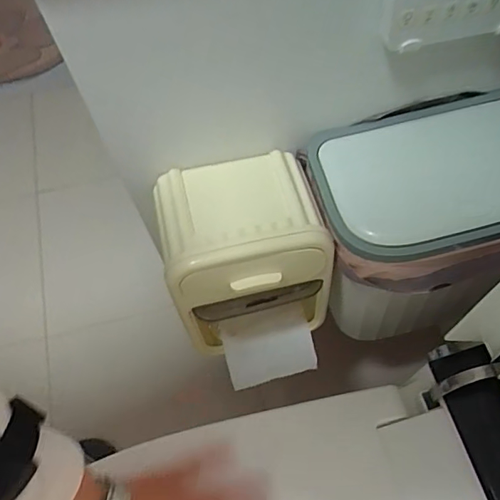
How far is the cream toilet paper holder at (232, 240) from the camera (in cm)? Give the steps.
Opposite edges: (187, 169), (221, 354)
Physical size ≈ 20.9 cm
Size in the image = √((221 - 187)² + (354 - 169)²) = 188 px
Focal length ≈ 500 px
Distance = focal length × physical size / size in the image = 500 × 20.9 / 188 = 55.6 cm
